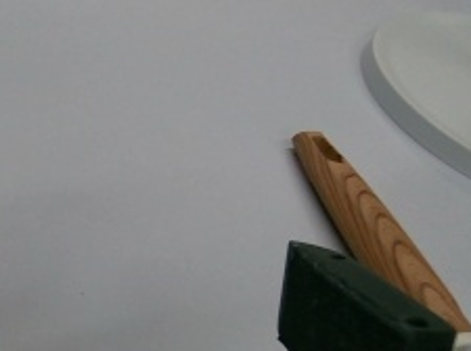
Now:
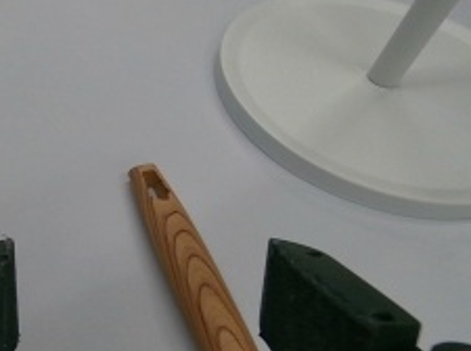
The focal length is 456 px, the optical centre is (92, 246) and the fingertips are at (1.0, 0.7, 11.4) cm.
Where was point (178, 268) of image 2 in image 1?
[365, 225]
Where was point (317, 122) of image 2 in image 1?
out of view
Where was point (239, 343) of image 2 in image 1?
[446, 301]
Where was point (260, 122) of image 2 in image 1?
[422, 113]
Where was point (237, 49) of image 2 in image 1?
[388, 48]
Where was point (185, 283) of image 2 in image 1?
[375, 239]
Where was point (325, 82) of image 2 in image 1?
out of view
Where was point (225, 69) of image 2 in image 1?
[379, 63]
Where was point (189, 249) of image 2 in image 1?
[375, 209]
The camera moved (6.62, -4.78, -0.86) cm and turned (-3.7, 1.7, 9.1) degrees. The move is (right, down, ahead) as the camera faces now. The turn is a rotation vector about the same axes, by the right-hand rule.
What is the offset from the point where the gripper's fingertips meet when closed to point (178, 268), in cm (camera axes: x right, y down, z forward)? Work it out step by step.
Same point in image 1: (365, 225)
Lens distortion: small
Without the rotation = (365, 225) rotated by (3.7, -1.7, -9.1) degrees = (340, 155)
Parallax in x = 340 - 178 = 162 px
Pixels from centre = 340 - 92 = 248 px
Depth = (focal length × move right - pixels from centre × move ahead) / parallax = (456 × 6.62 - 248 × (-0.86)) / 162 = (3018.72 - (-213.28)) / 162 = 3232 / 162 = 20.0 cm
Right of the camera = (x - centre x) × depth / focal length = (178 - 92) × 20.0 / 456 = 3.8 cm
Down from the camera = (y - centre y) × depth / focal length = (268 - 246) × 20.0 / 456 = 1.0 cm
From the fingertips = (right, down, depth) - fingertips = (3.8, 1.0, 20.0) - (1.0, 0.7, 11.4) = (2.8, 0.3, 8.6) cm
Between the fingers? no
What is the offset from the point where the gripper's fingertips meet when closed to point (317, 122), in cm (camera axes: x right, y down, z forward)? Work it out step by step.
Same point in image 1: out of view, so can't triangulate
Depth ≈ 26.9 cm
Right of the camera ≈ 13.4 cm
Down from the camera ≈ -7.4 cm
From the fingertips = (right, down, depth) - fingertips = (13.4, -7.4, 26.9) - (1.0, 0.7, 11.4) = (12.4, -8.1, 15.5) cm
Between the fingers? no
